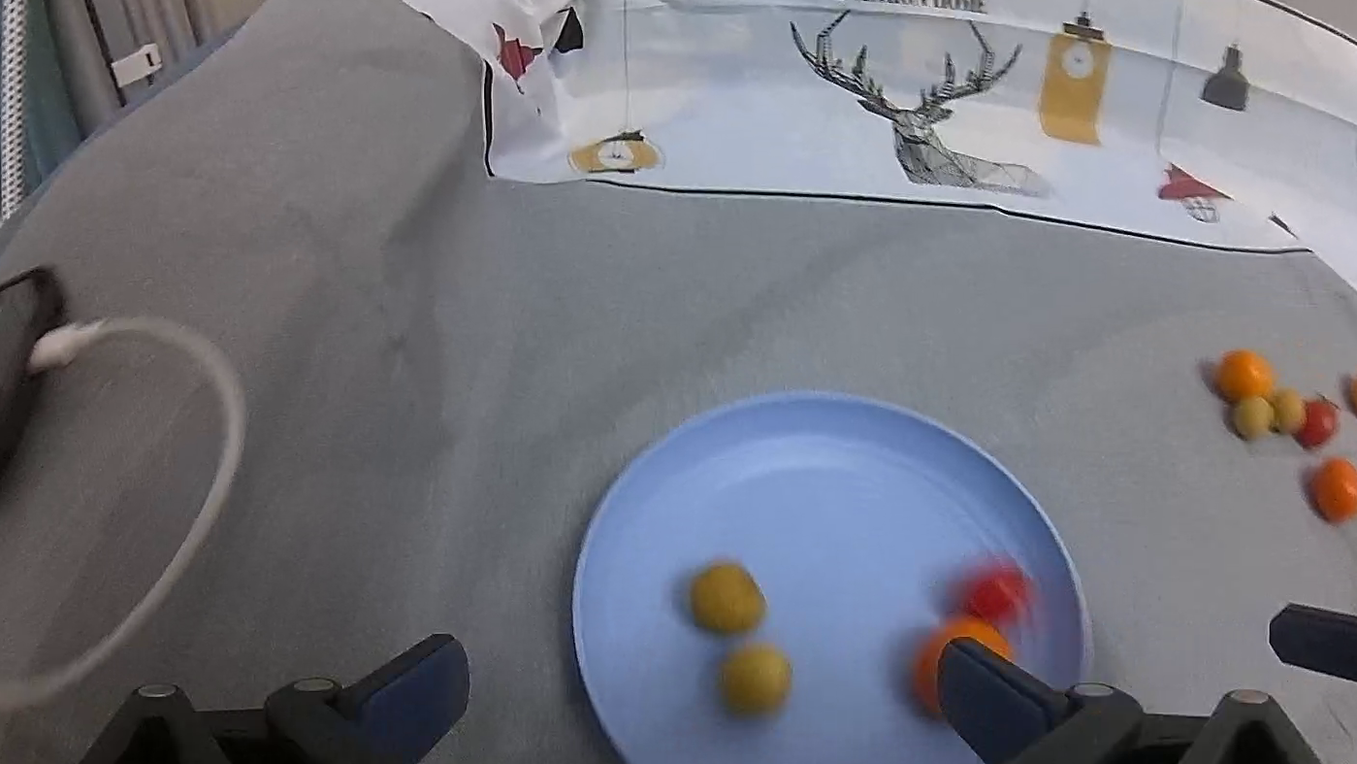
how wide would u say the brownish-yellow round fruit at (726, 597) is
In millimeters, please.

25 mm.

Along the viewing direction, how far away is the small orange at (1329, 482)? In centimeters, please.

30.7 cm.

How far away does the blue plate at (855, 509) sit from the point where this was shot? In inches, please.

11.7 in.

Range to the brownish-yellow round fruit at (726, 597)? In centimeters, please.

25.3 cm.

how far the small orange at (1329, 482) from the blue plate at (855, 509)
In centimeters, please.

30.4 cm.

